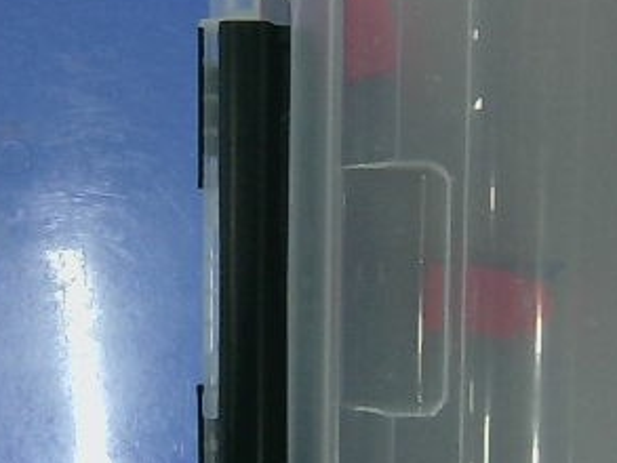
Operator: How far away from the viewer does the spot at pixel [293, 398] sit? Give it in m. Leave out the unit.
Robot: 0.329
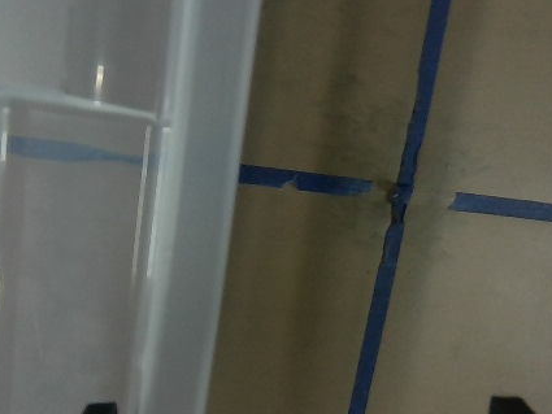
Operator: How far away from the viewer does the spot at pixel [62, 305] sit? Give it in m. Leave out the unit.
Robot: 0.317
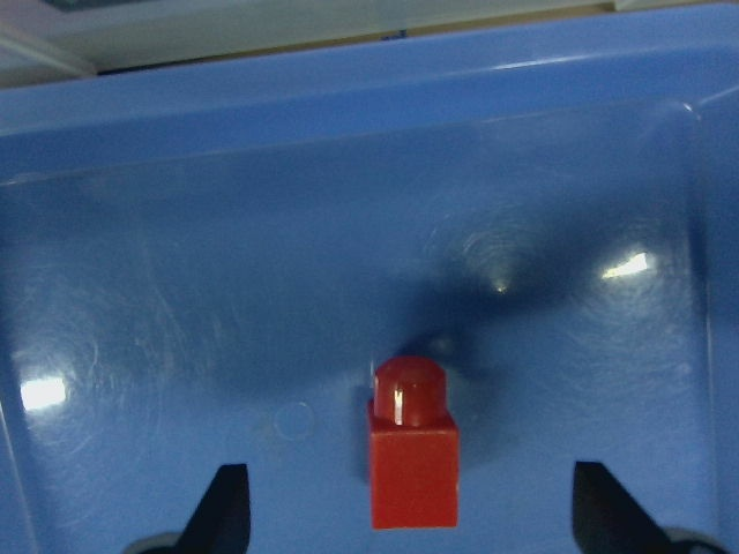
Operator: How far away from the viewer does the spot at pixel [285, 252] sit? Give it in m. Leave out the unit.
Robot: 0.204
